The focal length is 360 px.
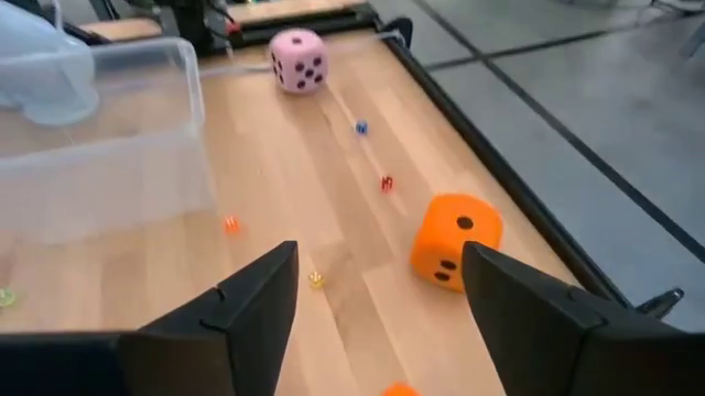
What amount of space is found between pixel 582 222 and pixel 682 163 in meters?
0.751

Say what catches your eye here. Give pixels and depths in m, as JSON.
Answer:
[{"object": "pink die", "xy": [299, 59], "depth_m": 0.570}]

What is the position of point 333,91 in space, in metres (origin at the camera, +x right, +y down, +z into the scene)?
(-0.032, -0.184, 0.633)

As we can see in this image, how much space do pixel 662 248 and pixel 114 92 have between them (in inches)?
76.04

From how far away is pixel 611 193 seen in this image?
5.333 feet

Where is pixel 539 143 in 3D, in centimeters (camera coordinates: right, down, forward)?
(94.7, -26.6, 180.4)

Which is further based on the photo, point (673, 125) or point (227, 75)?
point (673, 125)

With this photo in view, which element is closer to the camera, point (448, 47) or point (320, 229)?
point (320, 229)

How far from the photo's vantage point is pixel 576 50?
237.3 cm

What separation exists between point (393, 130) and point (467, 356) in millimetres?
346

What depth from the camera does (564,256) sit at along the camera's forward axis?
0.439 meters

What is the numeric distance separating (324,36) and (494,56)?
6.197 feet

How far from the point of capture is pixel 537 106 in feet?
6.518

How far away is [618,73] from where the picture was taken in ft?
7.298

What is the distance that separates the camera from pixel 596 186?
1.646m

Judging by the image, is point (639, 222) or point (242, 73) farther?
point (639, 222)

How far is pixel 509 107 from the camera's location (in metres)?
1.963

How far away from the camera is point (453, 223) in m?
0.382
